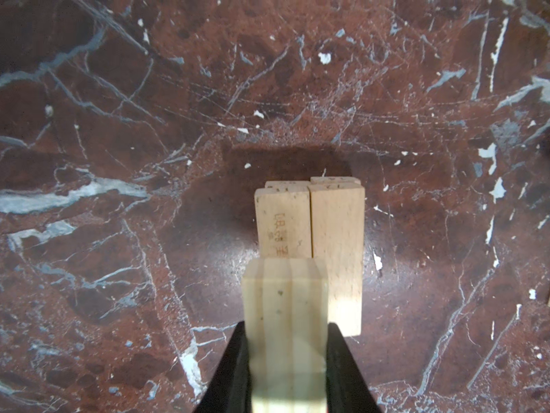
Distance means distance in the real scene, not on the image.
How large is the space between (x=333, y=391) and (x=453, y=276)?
0.418 ft

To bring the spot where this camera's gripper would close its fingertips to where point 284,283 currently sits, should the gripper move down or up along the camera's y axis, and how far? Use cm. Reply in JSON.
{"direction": "up", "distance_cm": 2.7}

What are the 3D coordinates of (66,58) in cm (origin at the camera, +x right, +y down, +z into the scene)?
(-9.8, -6.5, 11.8)

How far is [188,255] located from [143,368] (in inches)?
3.35

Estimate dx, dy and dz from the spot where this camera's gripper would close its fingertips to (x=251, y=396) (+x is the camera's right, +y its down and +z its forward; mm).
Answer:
(-16, 15, -7)

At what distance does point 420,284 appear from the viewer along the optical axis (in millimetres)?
146

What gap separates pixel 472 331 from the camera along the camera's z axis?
0.15 meters

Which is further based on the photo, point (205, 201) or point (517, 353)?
point (517, 353)

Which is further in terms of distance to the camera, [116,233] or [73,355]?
[73,355]

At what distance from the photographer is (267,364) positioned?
85 mm

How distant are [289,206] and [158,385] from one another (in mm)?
157

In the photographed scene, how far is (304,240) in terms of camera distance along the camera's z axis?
4.24 inches

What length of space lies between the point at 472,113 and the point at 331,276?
0.12 metres

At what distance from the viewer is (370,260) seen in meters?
0.14

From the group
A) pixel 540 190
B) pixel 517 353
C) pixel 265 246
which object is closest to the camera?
pixel 265 246

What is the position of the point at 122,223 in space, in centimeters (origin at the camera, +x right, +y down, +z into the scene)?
(-8.5, 0.9, 13.8)

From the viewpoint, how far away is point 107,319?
154mm

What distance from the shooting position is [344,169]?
0.13 metres

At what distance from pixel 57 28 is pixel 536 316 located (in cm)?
33.0

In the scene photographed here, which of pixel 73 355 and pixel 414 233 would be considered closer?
pixel 414 233

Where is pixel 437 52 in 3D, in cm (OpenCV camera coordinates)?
(8.5, -7.5, 11.3)

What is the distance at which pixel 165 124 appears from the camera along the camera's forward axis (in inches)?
4.91

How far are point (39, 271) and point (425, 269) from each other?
0.23 metres

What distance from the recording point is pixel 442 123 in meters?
0.12

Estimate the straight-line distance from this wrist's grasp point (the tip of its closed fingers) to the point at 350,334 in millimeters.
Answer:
44

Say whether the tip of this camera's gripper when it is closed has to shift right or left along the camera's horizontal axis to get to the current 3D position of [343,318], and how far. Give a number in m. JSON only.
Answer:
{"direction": "right", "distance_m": 0.029}

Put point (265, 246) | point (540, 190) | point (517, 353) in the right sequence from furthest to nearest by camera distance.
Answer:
point (517, 353) > point (540, 190) > point (265, 246)
